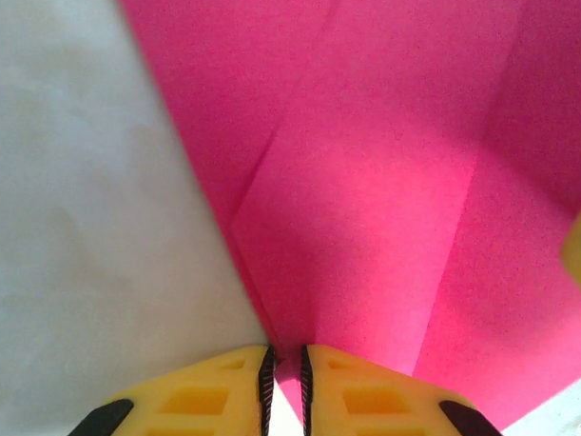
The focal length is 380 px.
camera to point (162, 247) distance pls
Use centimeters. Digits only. 7.1
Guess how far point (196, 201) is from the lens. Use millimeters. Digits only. 71
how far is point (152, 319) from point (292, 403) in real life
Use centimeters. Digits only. 4.6
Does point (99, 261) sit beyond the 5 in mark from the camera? No.
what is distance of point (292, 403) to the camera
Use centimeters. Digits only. 9.8
